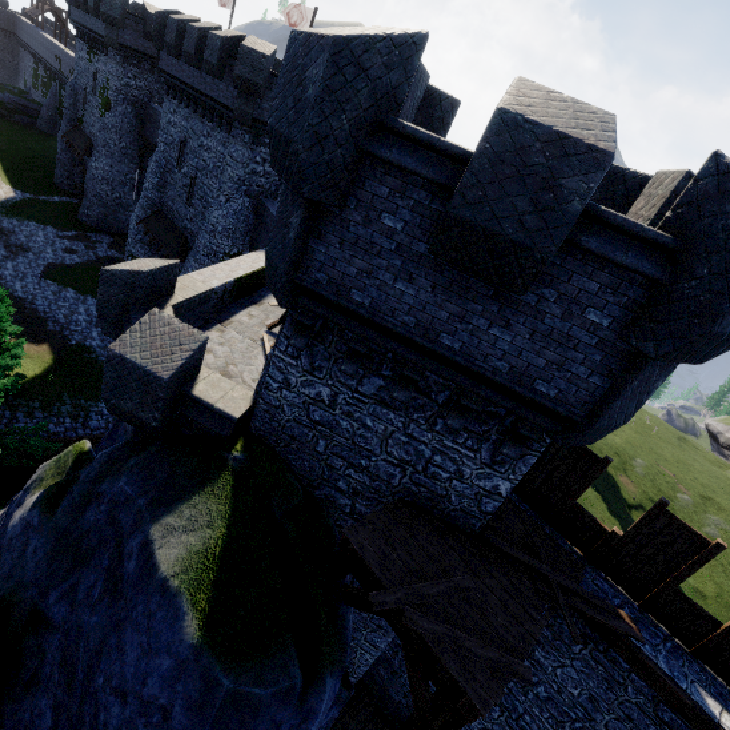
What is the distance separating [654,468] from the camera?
46.8 meters

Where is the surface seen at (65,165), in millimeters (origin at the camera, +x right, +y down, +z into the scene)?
(-28772, -19185, 38741)

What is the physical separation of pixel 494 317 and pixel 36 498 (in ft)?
34.7

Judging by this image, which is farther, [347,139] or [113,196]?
[113,196]

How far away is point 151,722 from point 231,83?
2358 centimetres

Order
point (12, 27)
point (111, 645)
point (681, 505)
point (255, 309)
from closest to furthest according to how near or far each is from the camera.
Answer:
point (111, 645)
point (255, 309)
point (681, 505)
point (12, 27)

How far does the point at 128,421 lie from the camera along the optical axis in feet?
28.6

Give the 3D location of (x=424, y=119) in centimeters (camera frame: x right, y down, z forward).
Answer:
(134, -568, 968)

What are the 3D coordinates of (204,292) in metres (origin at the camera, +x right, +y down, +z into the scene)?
(-4.70, -2.14, 12.12)

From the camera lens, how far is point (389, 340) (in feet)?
22.1

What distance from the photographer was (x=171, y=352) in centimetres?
811

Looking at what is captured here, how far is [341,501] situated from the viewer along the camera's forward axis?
8.83 meters

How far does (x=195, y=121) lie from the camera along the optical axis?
2342 centimetres

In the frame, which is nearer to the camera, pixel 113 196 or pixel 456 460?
pixel 456 460

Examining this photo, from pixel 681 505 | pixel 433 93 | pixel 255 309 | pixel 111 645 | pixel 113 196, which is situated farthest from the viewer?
pixel 681 505

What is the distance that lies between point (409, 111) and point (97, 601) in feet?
35.1

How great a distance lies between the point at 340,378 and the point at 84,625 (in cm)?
635

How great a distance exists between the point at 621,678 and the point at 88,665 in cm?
937

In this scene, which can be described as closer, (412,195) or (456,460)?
(412,195)

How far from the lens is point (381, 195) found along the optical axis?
576 centimetres

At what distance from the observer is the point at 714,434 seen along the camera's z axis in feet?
210

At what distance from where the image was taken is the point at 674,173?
23.2 feet

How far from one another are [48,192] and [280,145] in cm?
4483
